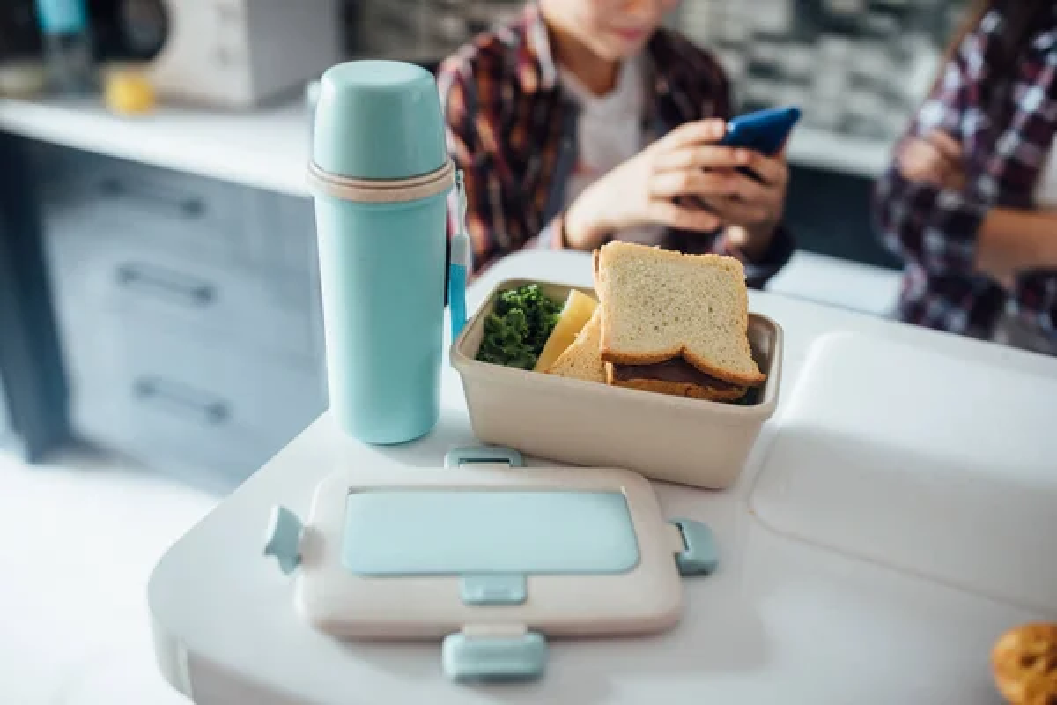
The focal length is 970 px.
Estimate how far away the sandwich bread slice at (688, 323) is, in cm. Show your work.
Edge pixels: (600, 313), (748, 313)
Physical size across the line of sight ≈ 10.1 cm
Size in pixels = 748 - 600 = 148 px
Depth = focal length × physical size / size in pixels = 970 × 10.1 / 148 = 66.2 cm
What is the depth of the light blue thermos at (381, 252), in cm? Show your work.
Edge pixels: (381, 59), (381, 446)
Physical size across the line of sight ≈ 25.1 cm
Size in pixels = 446 - 59 = 387 px
Depth = focal length × physical size / size in pixels = 970 × 25.1 / 387 = 62.9 cm
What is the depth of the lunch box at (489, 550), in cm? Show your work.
Edge pixels: (263, 550), (718, 550)
Physical size across the line of sight ≈ 25.9 cm
Size in pixels = 718 - 263 = 455 px
Depth = focal length × physical size / size in pixels = 970 × 25.9 / 455 = 55.2 cm
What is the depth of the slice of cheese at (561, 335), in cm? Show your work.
Edge pixels: (583, 291), (545, 372)
Physical size across the line of sight ≈ 6.3 cm
Size in pixels = √((583 - 545)² + (372 - 291)²) = 89 px
Depth = focal length × physical size / size in pixels = 970 × 6.3 / 89 = 68.7 cm
